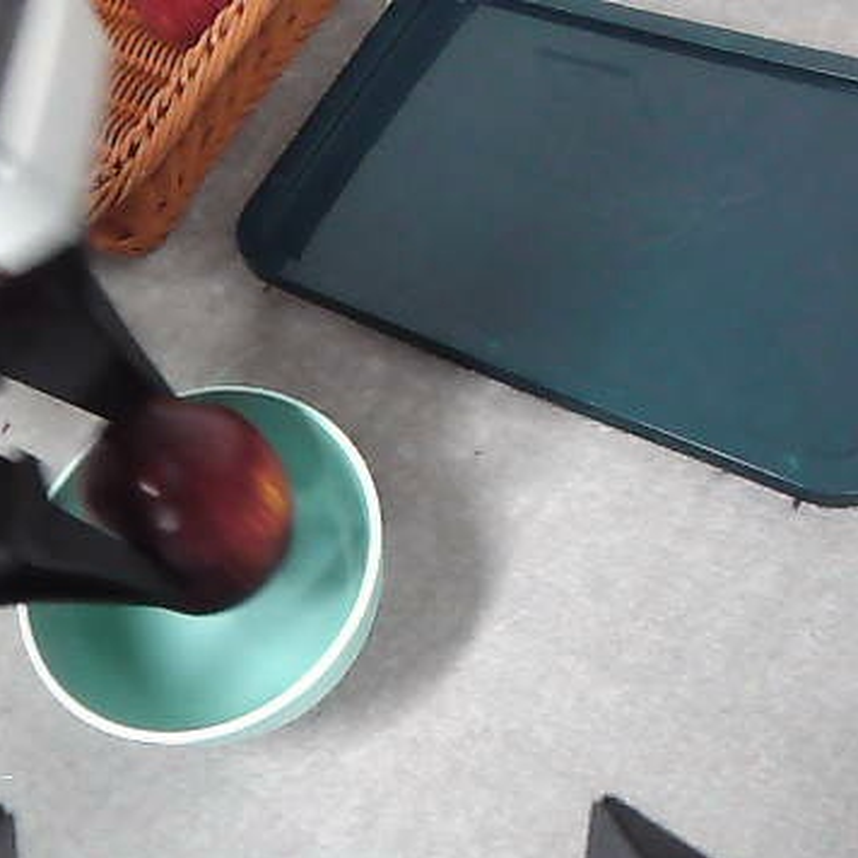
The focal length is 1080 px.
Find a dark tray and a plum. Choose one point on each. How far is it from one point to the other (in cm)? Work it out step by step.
Dark tray: pixel (668, 230), depth ≈ 39.1 cm
Plum: pixel (194, 502), depth ≈ 28.5 cm
Difference in the image plane ≈ 19.1 cm
Depth difference = 39.1 − 28.5 = 10.6 cm
Total distance = √(difference in the image plane² + depth difference²) = √(19.1² + 10.6²) = 21.8 cm
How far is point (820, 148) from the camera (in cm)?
38.5
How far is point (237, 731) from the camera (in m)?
0.308
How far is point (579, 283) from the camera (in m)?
0.393
